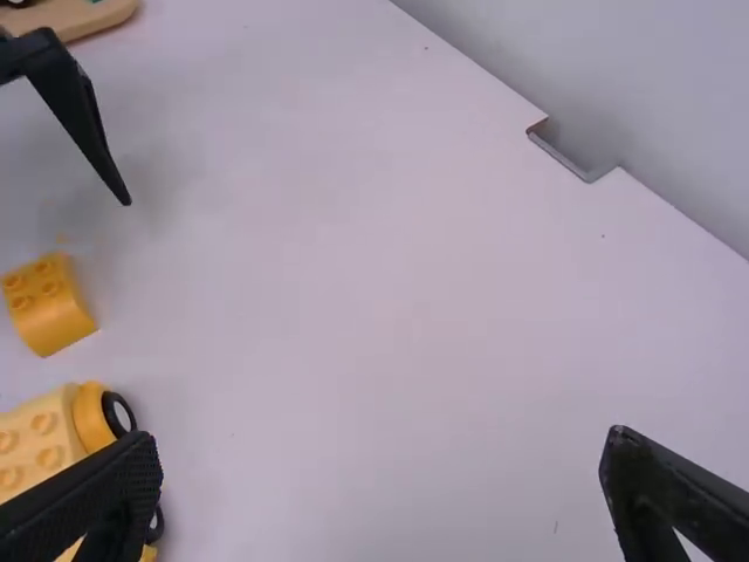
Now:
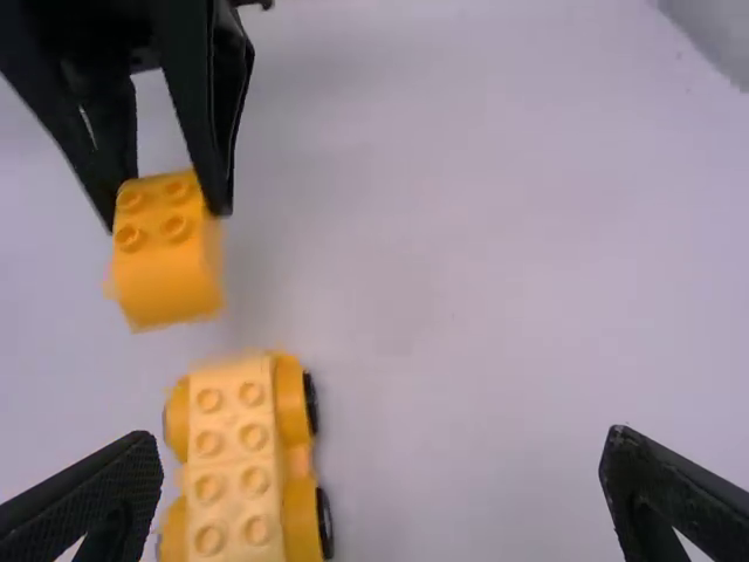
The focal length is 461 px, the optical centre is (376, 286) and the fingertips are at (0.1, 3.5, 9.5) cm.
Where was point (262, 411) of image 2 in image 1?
[57, 434]
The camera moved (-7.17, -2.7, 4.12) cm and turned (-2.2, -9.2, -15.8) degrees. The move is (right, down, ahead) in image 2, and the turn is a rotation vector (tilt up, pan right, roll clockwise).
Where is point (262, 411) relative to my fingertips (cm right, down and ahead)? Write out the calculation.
Match in image 1: (57, 434)
Lens distortion: small
With the camera's turn undone = (57, 434) rotated by (2.2, 9.2, 15.8) degrees = (135, 329)
Shift in x = 135 - 262 = -127 px
Pixels from centre = 135 - 376 = -241 px
Depth = (focal length × move right - pixels from centre × move ahead) / shift = (461 × (-7.17) - (-241) × 4.12) / (-127) = (-3305.37 - (-992.92)) / (-127) = -2312.45 / (-127) = 18.2 cm
Right of the camera = (x - centre x) × depth / focal length = (262 - 376) × 18.2 / 461 = -4.5 cm
Down from the camera = (y - centre y) × depth / focal length = (411 - 286) × 18.2 / 461 = 4.9 cm
Offset = (right, down, depth) - fingertips = (-4.5, 4.9, 18.2) - (0.1, 3.5, 9.5) = (-4.6, 1.4, 8.7) cm
Between the fingers? no
